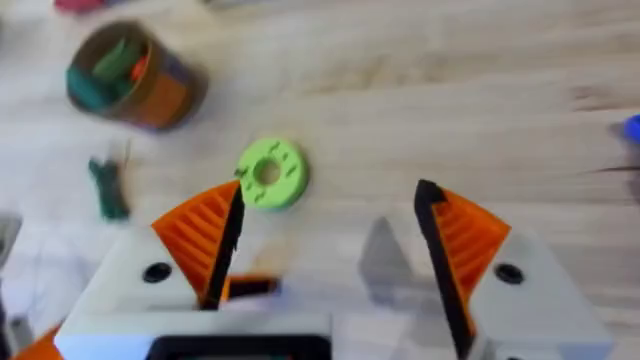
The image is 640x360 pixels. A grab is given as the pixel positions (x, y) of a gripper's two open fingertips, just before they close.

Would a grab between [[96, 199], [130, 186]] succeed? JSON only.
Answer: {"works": true}

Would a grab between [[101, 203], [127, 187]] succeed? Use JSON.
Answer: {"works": true}

